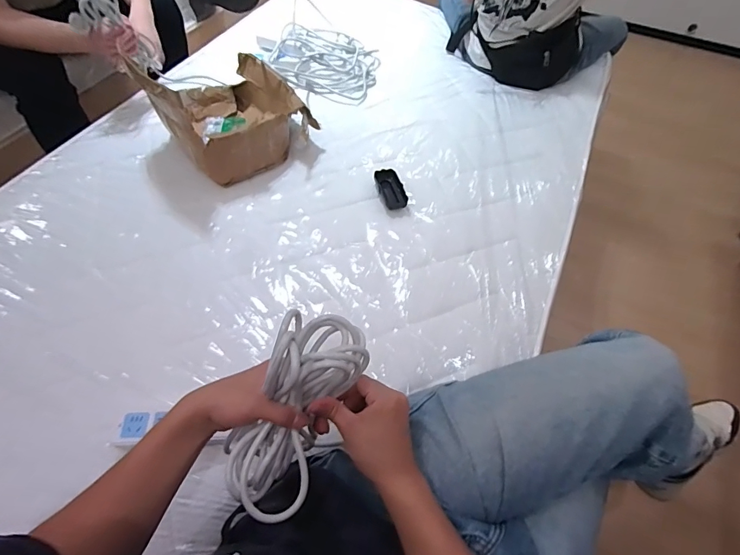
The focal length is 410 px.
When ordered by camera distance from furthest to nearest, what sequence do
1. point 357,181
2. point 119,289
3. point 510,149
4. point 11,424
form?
point 510,149 > point 357,181 > point 119,289 > point 11,424

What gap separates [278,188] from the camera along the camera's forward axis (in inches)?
36.45

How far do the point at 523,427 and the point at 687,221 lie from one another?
1.751m

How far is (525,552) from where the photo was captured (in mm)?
454

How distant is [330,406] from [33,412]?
1.647 ft

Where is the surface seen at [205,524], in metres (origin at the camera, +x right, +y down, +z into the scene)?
(-0.222, 0.335, 0.554)

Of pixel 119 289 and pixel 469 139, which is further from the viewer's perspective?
pixel 469 139

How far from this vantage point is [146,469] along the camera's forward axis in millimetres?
406

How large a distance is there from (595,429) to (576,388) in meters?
0.046

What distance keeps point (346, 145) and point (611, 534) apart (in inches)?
46.45

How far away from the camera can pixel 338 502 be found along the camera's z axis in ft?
1.465

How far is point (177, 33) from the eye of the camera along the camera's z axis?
4.516ft

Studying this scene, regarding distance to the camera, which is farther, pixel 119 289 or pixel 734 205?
pixel 734 205

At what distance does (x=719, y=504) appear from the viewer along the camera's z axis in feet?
3.619

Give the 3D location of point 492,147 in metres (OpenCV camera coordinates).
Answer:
(0.312, -0.331, 1.041)

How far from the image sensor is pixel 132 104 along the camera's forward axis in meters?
1.075

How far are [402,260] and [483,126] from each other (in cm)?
51.4

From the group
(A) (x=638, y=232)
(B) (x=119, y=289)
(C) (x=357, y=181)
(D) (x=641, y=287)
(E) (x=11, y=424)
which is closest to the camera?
(E) (x=11, y=424)

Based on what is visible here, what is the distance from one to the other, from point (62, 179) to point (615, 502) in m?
1.548

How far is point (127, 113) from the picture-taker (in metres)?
1.062

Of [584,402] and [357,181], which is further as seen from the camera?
[357,181]

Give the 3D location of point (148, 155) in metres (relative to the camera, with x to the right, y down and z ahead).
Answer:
(-0.519, -0.285, 0.960)

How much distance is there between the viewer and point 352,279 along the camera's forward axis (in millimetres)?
782
